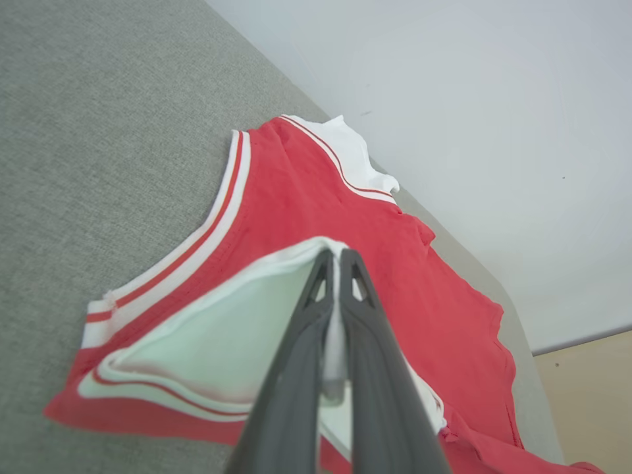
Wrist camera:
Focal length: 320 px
Could you estimate how far the point at x=392, y=240 is from the camera? Round it. Answer: roughly 31 cm
Could you estimate how far the point at x=83, y=284 is from the camera? Round it. Answer: roughly 14 cm
Could you estimate how far the point at x=189, y=279 is from the camera? Round it. Answer: roughly 17 cm
Could you estimate how far the point at x=101, y=200 is from the camera? Round it. Answer: roughly 16 cm
Could you estimate how far the point at x=171, y=435 is from the camera? Round it. Answer: roughly 14 cm
Could you estimate how far the point at x=131, y=290 is from the camera? Round it. Answer: roughly 15 cm
For this image, determine the depth of the point at x=267, y=160. Round it. Answer: roughly 24 cm
